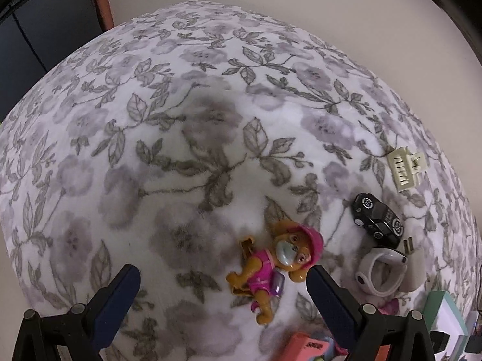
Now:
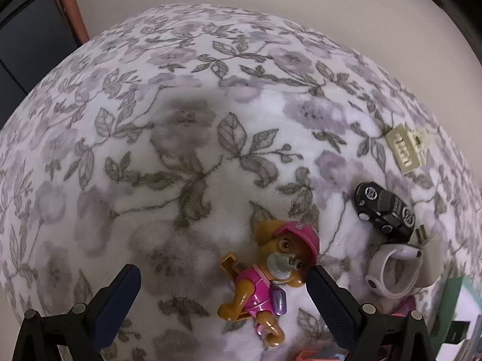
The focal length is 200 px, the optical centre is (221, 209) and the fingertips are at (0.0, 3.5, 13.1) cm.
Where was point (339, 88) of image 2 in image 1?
[352, 107]
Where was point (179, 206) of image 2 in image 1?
[205, 193]
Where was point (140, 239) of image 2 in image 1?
[166, 217]
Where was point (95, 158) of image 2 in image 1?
[126, 140]
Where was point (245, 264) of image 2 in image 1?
[257, 248]
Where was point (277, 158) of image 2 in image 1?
[291, 163]
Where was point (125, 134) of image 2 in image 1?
[158, 122]
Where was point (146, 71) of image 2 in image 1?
[179, 65]
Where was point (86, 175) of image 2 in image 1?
[116, 154]
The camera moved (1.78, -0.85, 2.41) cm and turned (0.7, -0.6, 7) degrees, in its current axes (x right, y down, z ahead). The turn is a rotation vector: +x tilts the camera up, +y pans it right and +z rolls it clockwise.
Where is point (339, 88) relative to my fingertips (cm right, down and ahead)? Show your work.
Same point in image 1: (352, 107)
Lens distortion: too large to triangulate
Estimated depth ~ 19.0 cm
Right of the camera ~ 15.3 cm
Down from the camera ~ -15.8 cm
Offset = (right, down, depth) - fingertips = (15.3, -15.8, 19.0) - (0.0, 3.5, 13.1) = (15.3, -19.3, 5.9) cm
Between the fingers? no
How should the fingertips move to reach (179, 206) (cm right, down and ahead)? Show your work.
Same point in image 1: (205, 193)
Lens distortion: small
Corrected for the turn = (205, 193) rotated by (-0.7, 0.6, -7) degrees = (205, 197)
Disparity in x = 205 - 179 = 26 px
Pixels from centre = 205 - 221 = -16 px
Depth = (focal length * move right - pixels from centre * move ahead) / disparity = (200 * 1.78 - (-16) * 2.41) / 26 = (356 - (-38.56)) / 26 = 394.56 / 26 = 15.2 cm
Right of the camera = (x - centre x) * depth / focal length = (179 - 221) * 15.2 / 200 = -3.2 cm
Down from the camera = (y - centre y) * depth / focal length = (206 - 209) * 15.2 / 200 = -0.2 cm
Offset = (right, down, depth) - fingertips = (-3.2, -0.2, 15.2) - (0.0, 3.5, 13.1) = (-3.2, -3.7, 2.1) cm
Between the fingers? no
